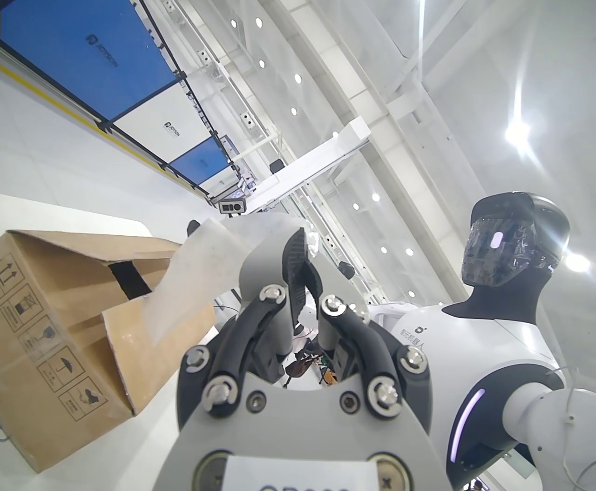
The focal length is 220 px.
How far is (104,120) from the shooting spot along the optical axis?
7.481 ft

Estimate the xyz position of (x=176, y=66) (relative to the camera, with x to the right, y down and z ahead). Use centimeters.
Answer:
(-136.8, -192.1, 226.0)

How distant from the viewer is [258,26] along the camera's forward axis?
4.622 metres

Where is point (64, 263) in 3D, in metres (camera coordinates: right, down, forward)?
(-0.280, 0.021, 0.242)

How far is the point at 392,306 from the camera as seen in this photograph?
2.280 ft

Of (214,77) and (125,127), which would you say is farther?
(214,77)

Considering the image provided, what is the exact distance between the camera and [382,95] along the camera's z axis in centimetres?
410.7

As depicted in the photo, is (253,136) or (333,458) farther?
(253,136)

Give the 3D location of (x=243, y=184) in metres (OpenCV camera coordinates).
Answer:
(-1.426, -1.445, 5.231)

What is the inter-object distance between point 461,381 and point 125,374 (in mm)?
467

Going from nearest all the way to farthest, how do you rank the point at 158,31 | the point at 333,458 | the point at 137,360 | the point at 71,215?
1. the point at 333,458
2. the point at 137,360
3. the point at 71,215
4. the point at 158,31

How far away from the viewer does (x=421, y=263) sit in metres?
5.509

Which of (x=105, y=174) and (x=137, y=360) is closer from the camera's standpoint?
(x=137, y=360)

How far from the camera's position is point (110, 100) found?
2.147m

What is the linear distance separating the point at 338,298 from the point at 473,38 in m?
4.091

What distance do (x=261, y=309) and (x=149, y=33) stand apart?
296.5 centimetres

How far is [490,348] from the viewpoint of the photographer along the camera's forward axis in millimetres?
354

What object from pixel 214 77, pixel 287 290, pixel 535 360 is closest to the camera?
pixel 287 290

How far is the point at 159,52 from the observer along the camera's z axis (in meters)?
2.036

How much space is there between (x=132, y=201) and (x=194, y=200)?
212.7 centimetres

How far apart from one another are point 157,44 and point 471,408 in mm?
3194

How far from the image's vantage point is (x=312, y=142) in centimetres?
584.3

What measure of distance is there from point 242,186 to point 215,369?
555.8 cm
